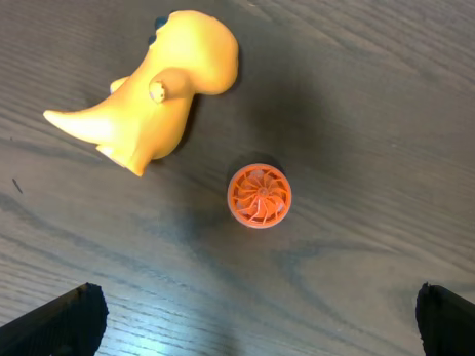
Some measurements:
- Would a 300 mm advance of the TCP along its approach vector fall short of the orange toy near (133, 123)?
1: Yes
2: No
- 2
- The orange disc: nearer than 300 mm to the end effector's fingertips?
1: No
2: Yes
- 2
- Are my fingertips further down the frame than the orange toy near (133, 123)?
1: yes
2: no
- 1
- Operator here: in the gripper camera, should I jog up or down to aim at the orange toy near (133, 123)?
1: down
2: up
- 2
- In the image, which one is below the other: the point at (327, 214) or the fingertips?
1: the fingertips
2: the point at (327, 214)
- 1
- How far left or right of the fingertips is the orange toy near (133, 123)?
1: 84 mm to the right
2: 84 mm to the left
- 2
